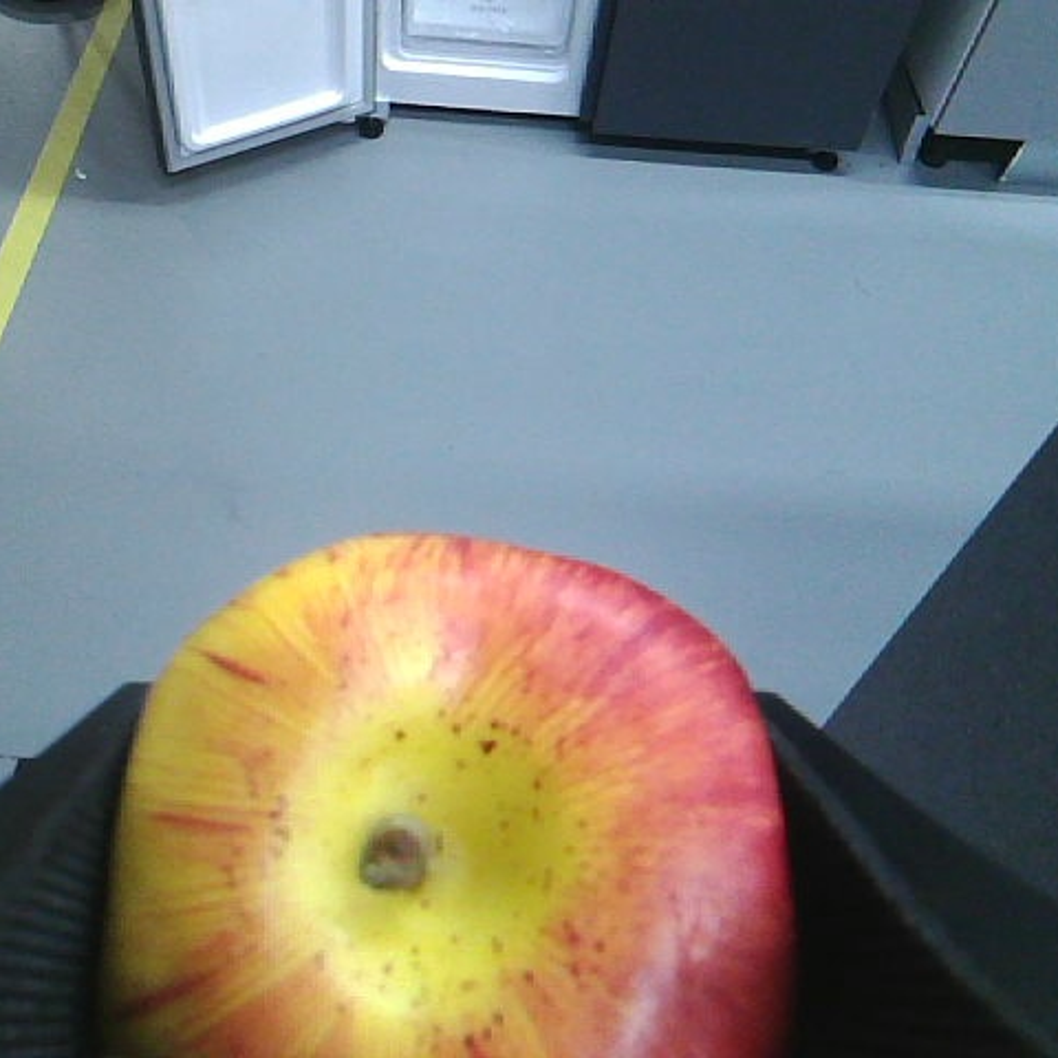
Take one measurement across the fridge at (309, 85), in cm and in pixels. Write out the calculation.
True span ~ 74.7 cm
Edges: (150, 85), (583, 85)
Span in pixels = 583 - 150 = 433 px
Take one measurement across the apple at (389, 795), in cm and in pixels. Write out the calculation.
True span ~ 5.8 cm
Edges: (124, 795), (776, 795)
Span in pixels = 776 - 124 = 652 px
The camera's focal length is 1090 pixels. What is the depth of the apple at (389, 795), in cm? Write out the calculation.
Distance from the camera = focal length * true span / span in pixels = 1090 * 5.8 / 652 = 9.7 cm
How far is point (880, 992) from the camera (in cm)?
8.0
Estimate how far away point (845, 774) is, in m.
0.10
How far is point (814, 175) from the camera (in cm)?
194.4
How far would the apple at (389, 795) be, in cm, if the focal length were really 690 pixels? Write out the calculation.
Distance from the camera = focal length * true span / span in pixels = 690 * 5.8 / 652 = 6.1 cm
